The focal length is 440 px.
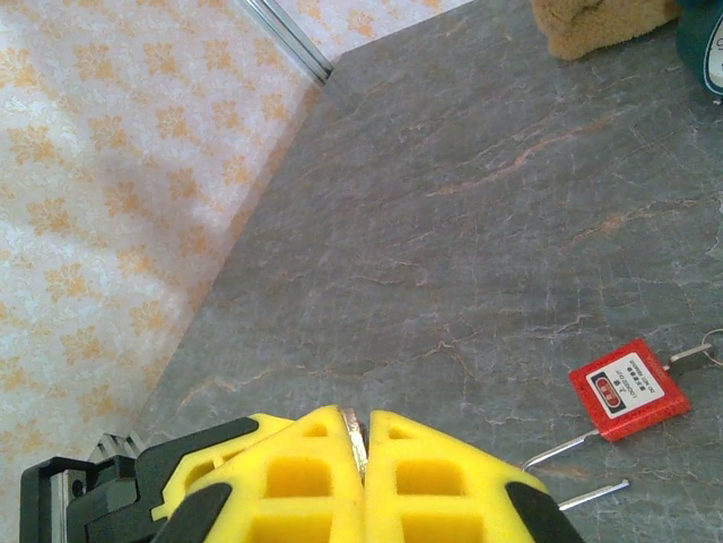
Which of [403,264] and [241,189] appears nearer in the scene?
[403,264]

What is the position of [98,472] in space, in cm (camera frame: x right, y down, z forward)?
(-9.6, 7.4, 15.8)

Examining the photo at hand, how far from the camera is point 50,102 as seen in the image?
22.99 inches

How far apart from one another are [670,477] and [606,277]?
0.122 meters

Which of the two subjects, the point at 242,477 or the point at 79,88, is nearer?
the point at 242,477

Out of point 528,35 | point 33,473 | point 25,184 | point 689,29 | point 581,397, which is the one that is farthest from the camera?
point 25,184

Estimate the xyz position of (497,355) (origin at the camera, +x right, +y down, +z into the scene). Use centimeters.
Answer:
(9.5, 6.3, 31.7)

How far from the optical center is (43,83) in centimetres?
57.6

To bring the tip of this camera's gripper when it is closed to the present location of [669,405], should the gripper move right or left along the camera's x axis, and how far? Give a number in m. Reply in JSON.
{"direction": "right", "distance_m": 0.152}

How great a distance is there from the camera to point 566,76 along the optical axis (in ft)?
1.332

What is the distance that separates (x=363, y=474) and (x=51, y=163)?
0.696 meters

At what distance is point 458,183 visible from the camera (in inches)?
16.95

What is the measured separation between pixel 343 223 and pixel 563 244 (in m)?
0.265

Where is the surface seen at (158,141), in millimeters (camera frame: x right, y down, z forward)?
(-321, -194, 678)

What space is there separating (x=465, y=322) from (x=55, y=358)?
1.930ft

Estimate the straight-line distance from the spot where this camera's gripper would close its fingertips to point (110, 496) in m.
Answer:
0.094

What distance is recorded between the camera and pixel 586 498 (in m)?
0.240

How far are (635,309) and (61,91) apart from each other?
0.711 meters

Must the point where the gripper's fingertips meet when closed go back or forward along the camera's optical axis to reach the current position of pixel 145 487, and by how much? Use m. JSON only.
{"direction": "forward", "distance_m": 0.042}

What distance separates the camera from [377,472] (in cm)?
6.6

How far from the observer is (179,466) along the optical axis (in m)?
0.140

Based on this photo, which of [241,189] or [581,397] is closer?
[581,397]

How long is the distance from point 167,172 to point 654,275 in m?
0.664

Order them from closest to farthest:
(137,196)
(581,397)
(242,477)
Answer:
(242,477)
(581,397)
(137,196)

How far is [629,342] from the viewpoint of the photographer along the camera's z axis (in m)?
0.265

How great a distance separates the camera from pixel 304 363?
44.8 centimetres

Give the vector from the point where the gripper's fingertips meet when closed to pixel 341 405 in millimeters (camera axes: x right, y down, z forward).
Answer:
(-22, 86, 296)
